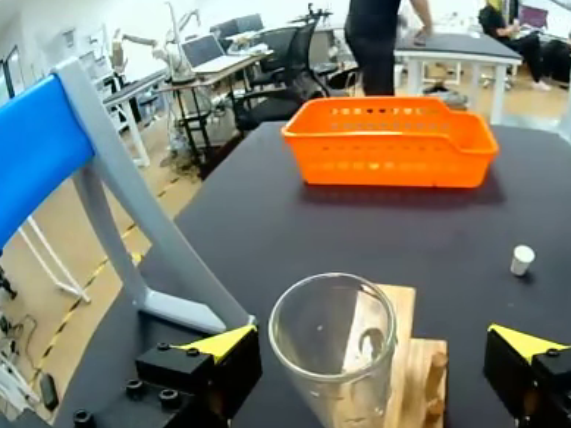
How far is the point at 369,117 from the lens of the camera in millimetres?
497

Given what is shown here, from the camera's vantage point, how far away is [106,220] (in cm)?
25.7

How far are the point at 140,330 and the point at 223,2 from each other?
243.39 inches

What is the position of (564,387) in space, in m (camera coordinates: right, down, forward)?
(0.057, 0.040, 0.039)

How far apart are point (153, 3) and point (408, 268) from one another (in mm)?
6219

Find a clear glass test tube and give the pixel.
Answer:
(333, 356)

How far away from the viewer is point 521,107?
7.971ft

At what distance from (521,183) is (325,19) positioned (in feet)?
15.048

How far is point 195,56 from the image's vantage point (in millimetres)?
1949

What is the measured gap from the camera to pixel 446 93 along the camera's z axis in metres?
1.966

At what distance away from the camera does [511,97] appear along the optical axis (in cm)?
270.3

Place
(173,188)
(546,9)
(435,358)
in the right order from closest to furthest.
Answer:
(435,358)
(173,188)
(546,9)

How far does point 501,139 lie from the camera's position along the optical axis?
468 mm

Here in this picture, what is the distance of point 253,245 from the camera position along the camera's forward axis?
1.272 ft

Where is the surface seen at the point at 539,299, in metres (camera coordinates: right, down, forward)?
(0.241, 0.087, 0.221)

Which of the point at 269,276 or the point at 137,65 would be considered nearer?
the point at 269,276

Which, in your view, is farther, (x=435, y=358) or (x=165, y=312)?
(x=165, y=312)

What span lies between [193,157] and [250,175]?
2329mm
